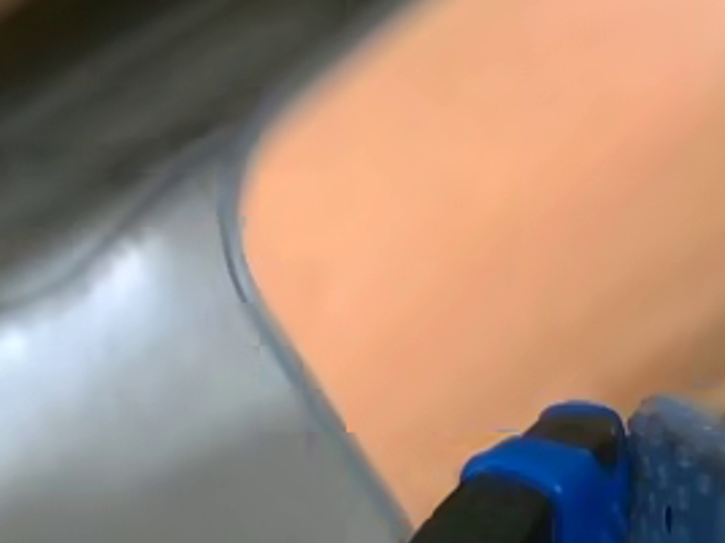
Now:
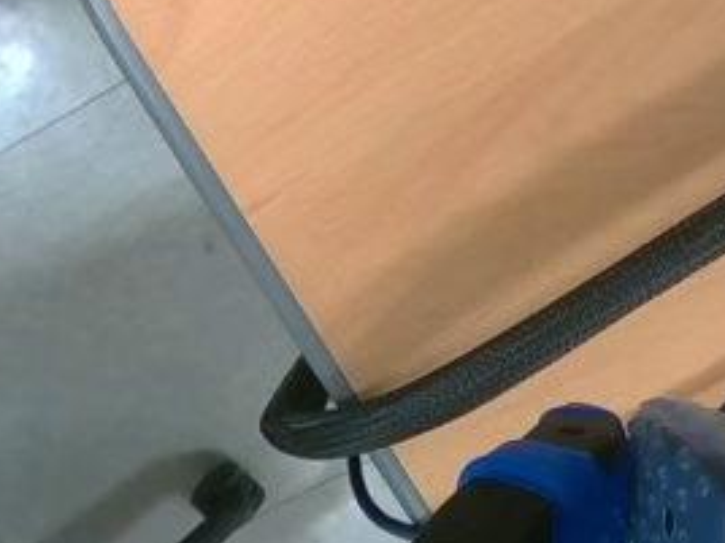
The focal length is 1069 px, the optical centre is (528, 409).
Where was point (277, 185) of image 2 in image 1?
[383, 415]
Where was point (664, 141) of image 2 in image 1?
[687, 367]
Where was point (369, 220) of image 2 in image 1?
[455, 439]
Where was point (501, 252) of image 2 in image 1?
hidden
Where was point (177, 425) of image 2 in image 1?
out of view
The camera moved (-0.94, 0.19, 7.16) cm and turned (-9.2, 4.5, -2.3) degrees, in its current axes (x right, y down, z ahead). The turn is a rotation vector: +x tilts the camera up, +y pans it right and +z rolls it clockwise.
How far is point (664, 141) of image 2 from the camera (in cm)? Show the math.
Match in image 1: (687, 367)
Lens distortion: small
Corrected for the turn = (687, 367) rotated by (9.2, -4.5, 2.3) degrees = (609, 198)
Disparity in y = 198 - 141 = 57 px
Pixels from centre = 198 - 409 = -211 px
Depth = (focal length × move down - pixels from centre × move ahead) / disparity = (1069 × 0.19 - (-211) × 7.16) / 57 = (203.11 - (-1510.76)) / 57 = 1713.87 / 57 = 30.1 cm
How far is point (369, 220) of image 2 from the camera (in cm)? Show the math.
Match in image 1: (455, 439)
Lens distortion: small
Corrected for the turn = (455, 439) rotated by (9.2, -4.5, 2.3) degrees = (371, 261)
Disparity in y = 261 - 220 = 41 px
Pixels from centre = 261 - 409 = -148 px
Depth = (focal length × move down - pixels from centre × move ahead) / disparity = (1069 × 0.19 - (-148) × 7.16) / 41 = (203.11 - (-1059.68)) / 41 = 1262.79 / 41 = 30.8 cm
